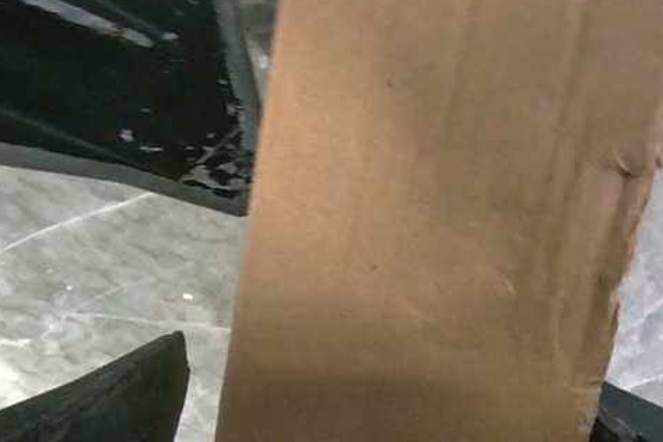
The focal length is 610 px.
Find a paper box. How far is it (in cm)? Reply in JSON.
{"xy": [427, 288], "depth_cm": 8.2}
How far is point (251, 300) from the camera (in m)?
0.084
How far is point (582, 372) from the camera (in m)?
0.085
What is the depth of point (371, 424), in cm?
8.8
